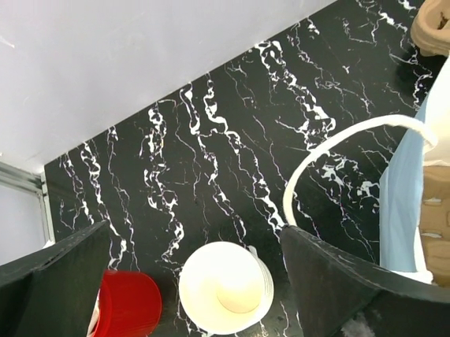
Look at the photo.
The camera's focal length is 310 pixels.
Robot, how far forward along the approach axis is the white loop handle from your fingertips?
39 mm
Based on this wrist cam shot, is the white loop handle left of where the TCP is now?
no
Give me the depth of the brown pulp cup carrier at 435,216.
386 mm
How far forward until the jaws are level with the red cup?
77 mm
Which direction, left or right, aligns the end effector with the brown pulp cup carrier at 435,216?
right
